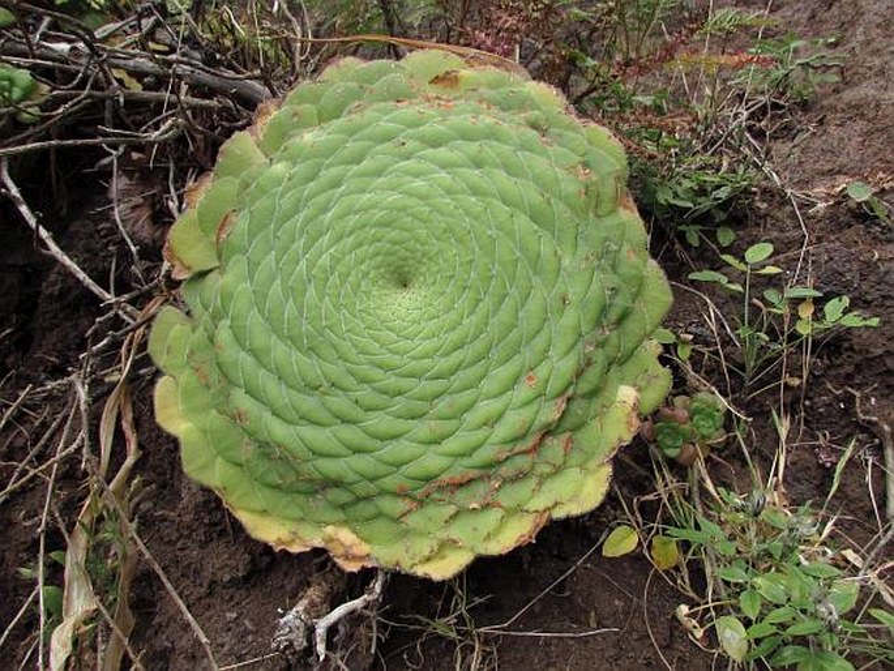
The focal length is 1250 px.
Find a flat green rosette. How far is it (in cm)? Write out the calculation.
Location: (409, 317)
Edges: (268, 541), (554, 90)
Size in the image = sqrt((554 - 268)^2 + (541 - 90)^2) = 534 px
Physical size: about 33.7 cm
Distance from the camera = focal length * physical size / size in the image = 1250 * 33.7 / 534 = 78.9 cm
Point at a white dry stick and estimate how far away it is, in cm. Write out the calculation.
Location: (346, 611)
Edges: (315, 642), (386, 575)
Size in the image = sqrt((386 - 315)^2 + (642 - 575)^2) = 98 px
Physical size: about 6.2 cm
Distance from the camera = focal length * physical size / size in the image = 1250 * 6.2 / 98 = 79.1 cm
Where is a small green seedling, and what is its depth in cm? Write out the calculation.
Location: (775, 310)
Edges: (689, 273), (877, 325)
Size in the image = sqrt((877 - 689)^2 + (325 - 273)^2) = 195 px
Physical size: about 14.3 cm
Distance from the camera = focal length * physical size / size in the image = 1250 * 14.3 / 195 = 91.7 cm
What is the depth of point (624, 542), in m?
0.842
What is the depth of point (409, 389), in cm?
77.4
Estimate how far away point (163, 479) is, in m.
0.914
